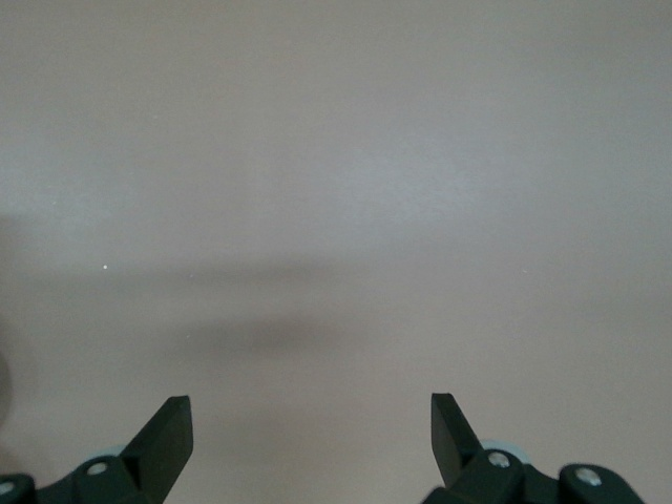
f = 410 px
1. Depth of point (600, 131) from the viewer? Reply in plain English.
The camera is separated from point (600, 131) by 519 millimeters.
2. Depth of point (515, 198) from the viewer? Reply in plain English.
The camera is separated from point (515, 198) by 529 millimeters.
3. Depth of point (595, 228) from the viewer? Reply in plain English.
The camera is separated from point (595, 228) by 530 millimeters.
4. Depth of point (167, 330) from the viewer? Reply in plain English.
The camera is separated from point (167, 330) by 557 millimeters.
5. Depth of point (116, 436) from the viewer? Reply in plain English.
The camera is separated from point (116, 436) by 571 millimeters.
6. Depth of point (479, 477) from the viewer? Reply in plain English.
The camera is separated from point (479, 477) by 98 millimeters.
